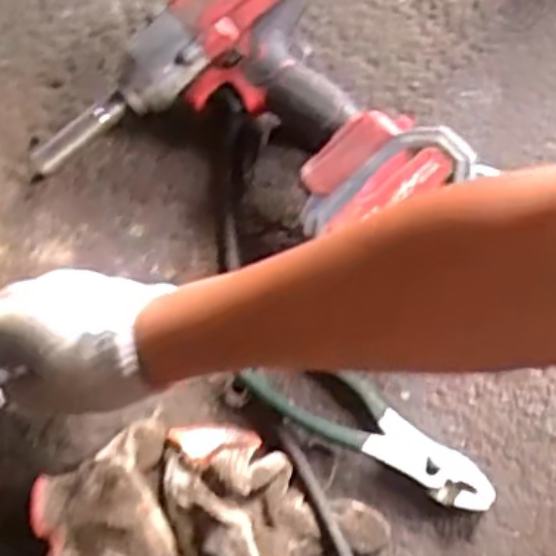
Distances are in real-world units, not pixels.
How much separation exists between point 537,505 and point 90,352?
12.24 inches

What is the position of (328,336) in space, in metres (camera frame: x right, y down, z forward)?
(0.025, 0.029, 0.428)

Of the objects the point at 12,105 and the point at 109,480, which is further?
the point at 12,105

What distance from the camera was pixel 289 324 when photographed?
1.424ft

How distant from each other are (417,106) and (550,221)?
0.359 meters

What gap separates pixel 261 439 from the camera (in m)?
0.591

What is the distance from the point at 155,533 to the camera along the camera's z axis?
1.861ft

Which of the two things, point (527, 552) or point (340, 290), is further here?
point (527, 552)

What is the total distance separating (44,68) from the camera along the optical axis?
71.4cm

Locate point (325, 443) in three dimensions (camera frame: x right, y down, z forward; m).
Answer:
(0.033, 0.113, 0.582)

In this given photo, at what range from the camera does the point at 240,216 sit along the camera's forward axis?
2.167 feet

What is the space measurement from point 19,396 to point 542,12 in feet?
1.623

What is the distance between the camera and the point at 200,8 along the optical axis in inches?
24.79

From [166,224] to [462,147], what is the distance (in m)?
0.226

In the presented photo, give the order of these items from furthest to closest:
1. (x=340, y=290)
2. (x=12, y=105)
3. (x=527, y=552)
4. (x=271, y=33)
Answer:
(x=12, y=105) > (x=271, y=33) > (x=527, y=552) > (x=340, y=290)

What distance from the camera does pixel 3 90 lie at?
2.327 feet

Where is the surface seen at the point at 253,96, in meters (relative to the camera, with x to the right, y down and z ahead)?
(-0.017, -0.129, 0.630)

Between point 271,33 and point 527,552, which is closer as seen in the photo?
point 527,552

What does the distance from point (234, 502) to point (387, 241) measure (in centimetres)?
26.0

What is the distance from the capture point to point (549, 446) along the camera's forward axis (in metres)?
0.584

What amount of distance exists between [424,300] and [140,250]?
30.9 centimetres

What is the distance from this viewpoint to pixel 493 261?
1.190 feet

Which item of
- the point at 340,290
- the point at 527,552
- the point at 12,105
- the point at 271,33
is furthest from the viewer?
the point at 12,105
